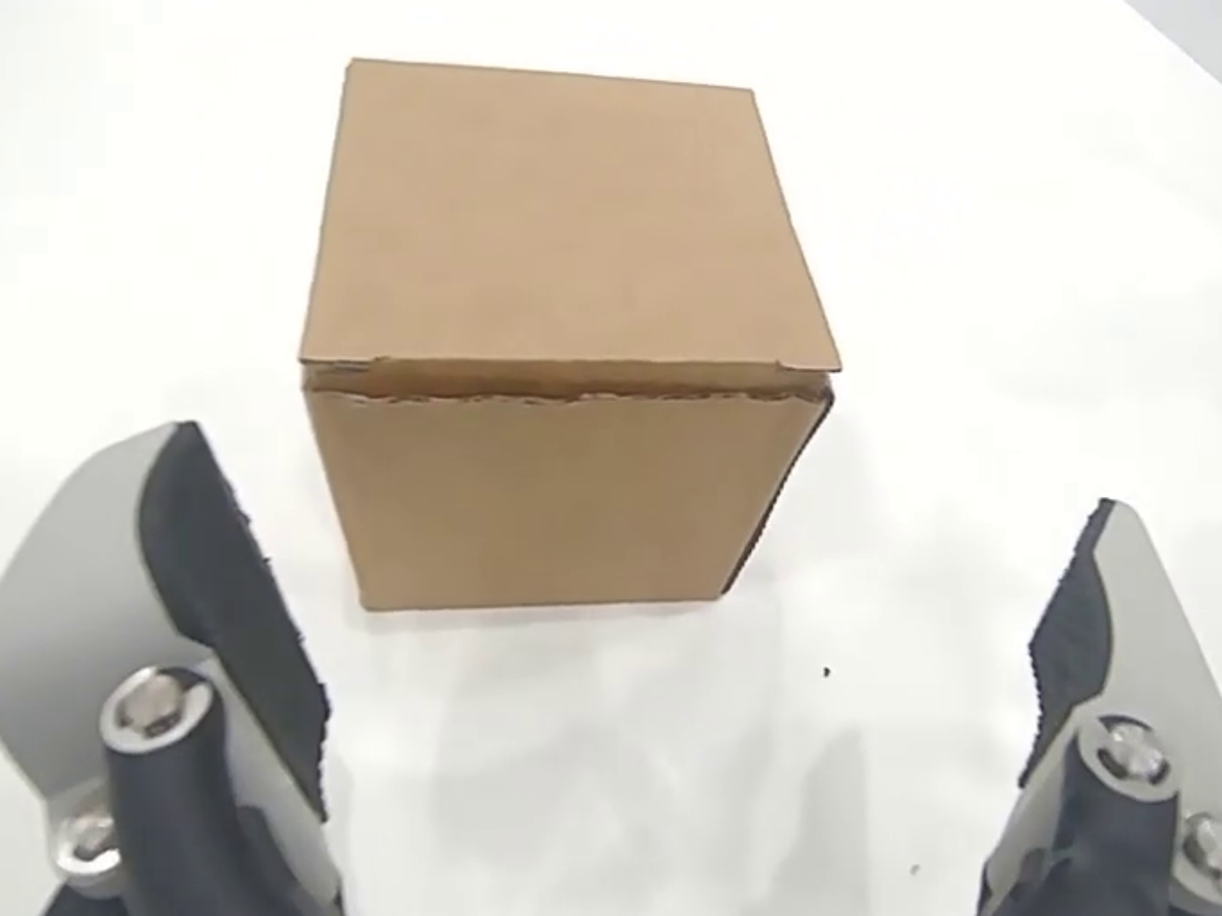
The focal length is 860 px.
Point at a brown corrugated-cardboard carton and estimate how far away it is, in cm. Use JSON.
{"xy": [571, 358], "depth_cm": 12.8}
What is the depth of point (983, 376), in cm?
25.8
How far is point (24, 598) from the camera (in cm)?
7.8
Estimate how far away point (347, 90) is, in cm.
15.7
